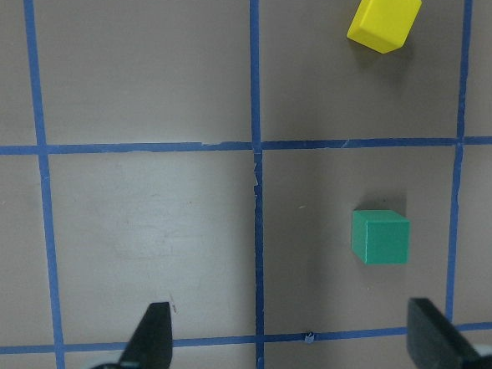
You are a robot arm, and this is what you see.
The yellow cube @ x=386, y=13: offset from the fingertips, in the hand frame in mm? right: 116 mm, up: 186 mm, forward: 250 mm
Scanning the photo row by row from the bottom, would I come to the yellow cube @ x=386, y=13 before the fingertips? no
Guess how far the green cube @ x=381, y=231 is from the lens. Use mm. 418 mm
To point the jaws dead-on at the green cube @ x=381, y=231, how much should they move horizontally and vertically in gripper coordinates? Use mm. right: 120 mm, down: 38 mm
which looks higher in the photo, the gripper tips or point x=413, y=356 the gripper tips
